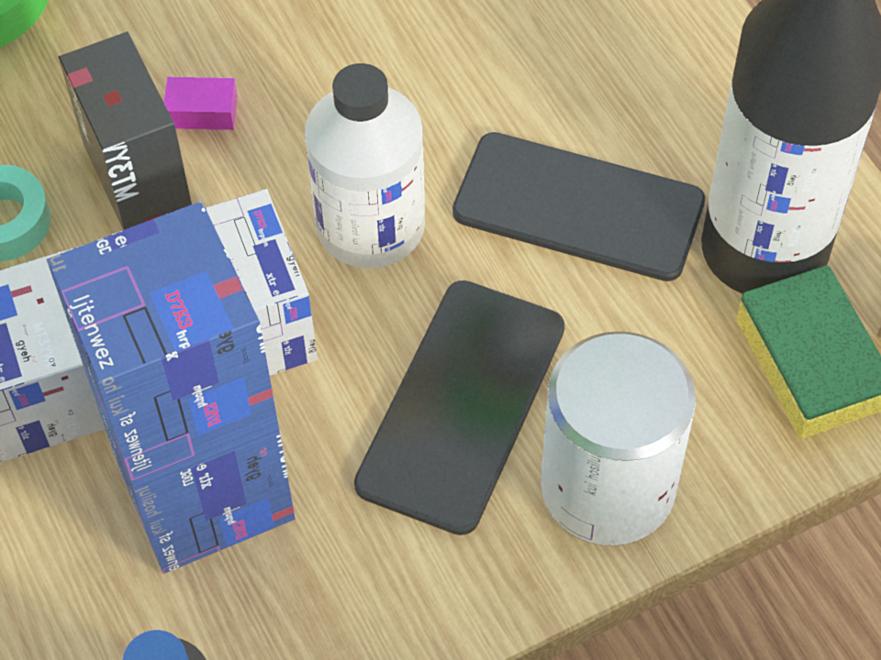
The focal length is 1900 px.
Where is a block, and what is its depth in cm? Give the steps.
Pixel: (201, 103)
Edges: (199, 128), (201, 77)
Apparent size = sqrt((201 - 199)**2 + (128 - 77)**2) = 51 px
True size ~ 3.2 cm
Distance = focal length * true size / apparent size = 1900 * 3.2 / 51 = 119.2 cm
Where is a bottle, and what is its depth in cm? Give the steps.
Pixel: (366, 170)
Edges: (309, 168), (422, 162)
Apparent size = sqrt((422 - 309)**2 + (168 - 162)**2) = 113 px
True size ~ 6.3 cm
Distance = focal length * true size / apparent size = 1900 * 6.3 / 113 = 105.9 cm
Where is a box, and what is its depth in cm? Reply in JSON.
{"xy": [126, 130], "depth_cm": 106.3}
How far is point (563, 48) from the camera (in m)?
1.202
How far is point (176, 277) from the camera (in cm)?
86.7
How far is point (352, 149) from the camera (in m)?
1.035
